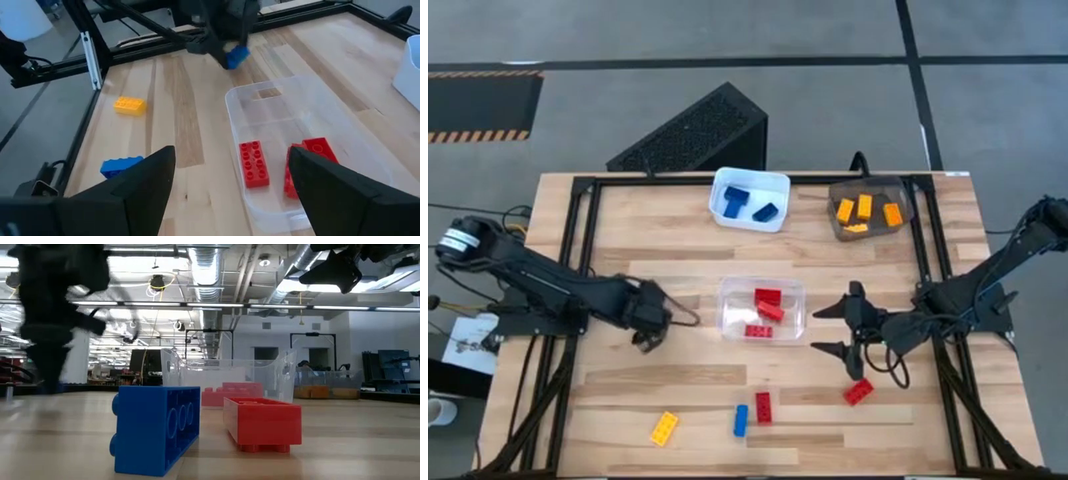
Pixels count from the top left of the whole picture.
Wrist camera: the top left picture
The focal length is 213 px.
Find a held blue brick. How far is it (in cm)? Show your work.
Pixel: (237, 56)
Opposite edges: (226, 64), (245, 46)
Apparent span = √((245 - 226)² + (64 - 46)²) = 26 px
Physical span ≈ 5.4 cm
Distance = focal length × physical span / apparent span = 213 × 5.4 / 26 = 44.2 cm
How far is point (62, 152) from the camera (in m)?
0.41
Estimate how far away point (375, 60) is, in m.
0.45
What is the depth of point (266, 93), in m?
0.43
